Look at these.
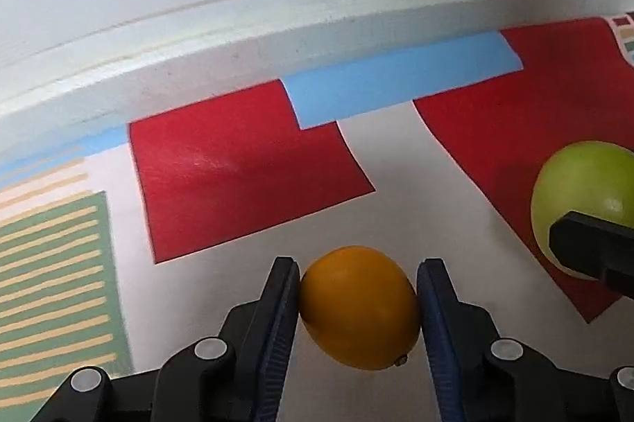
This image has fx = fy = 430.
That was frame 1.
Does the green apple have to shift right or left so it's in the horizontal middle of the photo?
Left.
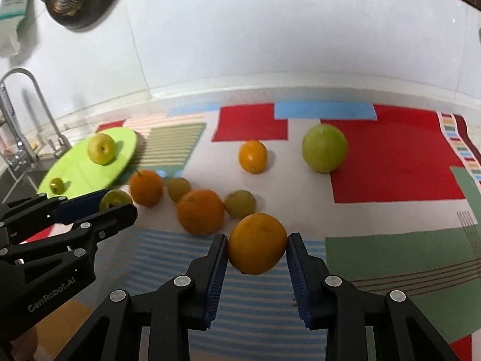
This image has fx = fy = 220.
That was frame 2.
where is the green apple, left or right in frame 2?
Left.
